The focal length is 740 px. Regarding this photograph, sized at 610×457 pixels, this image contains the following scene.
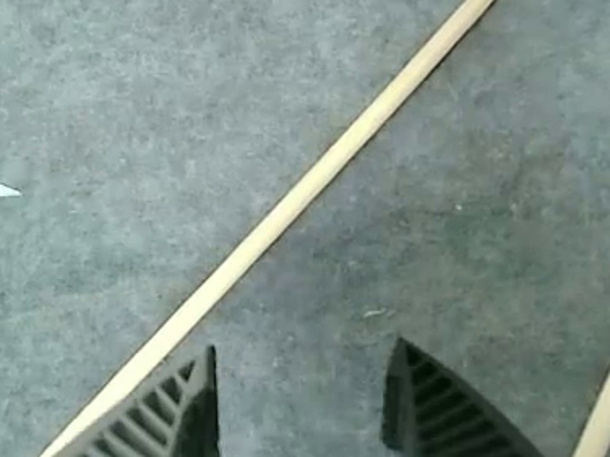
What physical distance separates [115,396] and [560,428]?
9.6cm

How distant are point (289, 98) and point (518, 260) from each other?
0.196 ft

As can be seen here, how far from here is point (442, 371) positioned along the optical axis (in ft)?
0.391

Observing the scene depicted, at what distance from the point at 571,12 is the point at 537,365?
76mm

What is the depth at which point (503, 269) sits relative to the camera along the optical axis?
160mm

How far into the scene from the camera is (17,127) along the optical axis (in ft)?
0.526

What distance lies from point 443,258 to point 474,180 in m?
0.018

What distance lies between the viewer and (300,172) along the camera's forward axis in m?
0.157

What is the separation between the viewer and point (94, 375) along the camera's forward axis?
15.6cm

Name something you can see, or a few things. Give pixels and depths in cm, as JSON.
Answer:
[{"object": "loose chopstick", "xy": [312, 177], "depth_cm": 15.7}]

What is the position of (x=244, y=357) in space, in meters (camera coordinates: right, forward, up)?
(-0.013, 0.157, -0.028)

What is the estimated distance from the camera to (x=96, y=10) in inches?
6.29

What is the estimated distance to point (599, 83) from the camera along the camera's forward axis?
0.161 m

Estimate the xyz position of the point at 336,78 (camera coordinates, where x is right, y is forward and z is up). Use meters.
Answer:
(0.007, 0.158, 0.032)

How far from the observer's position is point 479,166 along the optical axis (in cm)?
16.0
